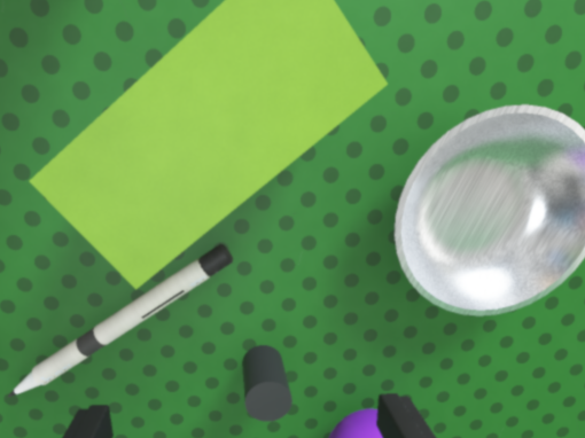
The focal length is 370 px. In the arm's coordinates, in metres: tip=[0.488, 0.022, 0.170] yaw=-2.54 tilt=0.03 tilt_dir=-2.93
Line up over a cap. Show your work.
Cap: at (265, 384)
Where the gripper would land: (237, 307)
Offset right in the image ≈ 0.011 m
Offset up in the image ≈ -0.025 m
Image right, in the arm's axes = (cos(yaw), sin(yaw)) = (cos(-2.54), sin(-2.54)) = (-0.824, -0.566)
Image up, in the arm's axes = (-sin(yaw), cos(yaw)) = (0.566, -0.824)
Move = offset right × image right + offset up × image up = 0.011 × (-0.824, -0.566) + (-0.025) × (0.566, -0.824) = (-0.023, 0.014) m
Goal = tip + move = (0.488, 0.022) + (-0.023, 0.014) = (0.465, 0.036) m
Length of the move = √((-0.023)² + 0.014²) = 0.027 m
Lined up before the move (within 0.02 m)? 0.027 ≥ 0.02, so no
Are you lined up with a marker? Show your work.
Marker: at (127, 318)
Where the gripper would land: (237, 307)
Offset right in the image ≈ -0.054 m
Offset up in the image ≈ 0.002 m
Image right, in the arm's axes = (cos(yaw), sin(yaw)) = (cos(-2.54), sin(-2.54)) = (-0.824, -0.566)
Image up, in the arm's axes = (-sin(yaw), cos(yaw)) = (0.566, -0.824)
Move = offset right × image right + offset up × image up = -0.054 × (-0.824, -0.566) + 0.002 × (0.566, -0.824) = (0.046, 0.029) m
Goal = tip + move = (0.488, 0.022) + (0.046, 0.029) = (0.534, 0.051) m
Length of the move = √(0.046² + 0.029²) = 0.054 m
Lined up (within 0.02 m)? 0.054 ≥ 0.02, so no
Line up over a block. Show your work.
Block: at (212, 122)
Where the gripper would land: (237, 307)
Offset right in the image ≈ -0.006 m
Offset up in the image ≈ 0.092 m
Image right, in the arm's axes = (cos(yaw), sin(yaw)) = (cos(-2.54), sin(-2.54)) = (-0.824, -0.566)
Image up, in the arm's axes = (-sin(yaw), cos(yaw)) = (0.566, -0.824)
Move = offset right × image right + offset up × image up = -0.006 × (-0.824, -0.566) + 0.092 × (0.566, -0.824) = (0.057, -0.072) m
Goal = tip + move = (0.488, 0.022) + (0.057, -0.072) = (0.545, -0.050) m
Length of the move = √(0.057² + (-0.072)²) = 0.092 m
Lined up before the move (within 0.02 m)? 0.092 ≥ 0.02, so no
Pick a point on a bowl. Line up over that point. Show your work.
Bowl: at (500, 210)
Where the gripper would land: (237, 307)
Offset right in the image ≈ 0.131 m
Offset up in the image ≈ 0.048 m
Image right, in the arm's axes = (cos(yaw), sin(yaw)) = (cos(-2.54), sin(-2.54)) = (-0.824, -0.566)
Image up, in the arm's axes = (-sin(yaw), cos(yaw)) = (0.566, -0.824)
Move = offset right × image right + offset up × image up = 0.131 × (-0.824, -0.566) + 0.048 × (0.566, -0.824) = (-0.081, -0.114) m
Goal = tip + move = (0.488, 0.022) + (-0.081, -0.114) = (0.407, -0.092) m
Length of the move = √((-0.081)² + (-0.114)²) = 0.140 m
Lined up before the move (within 0.02 m)? 0.140 ≥ 0.02, so no
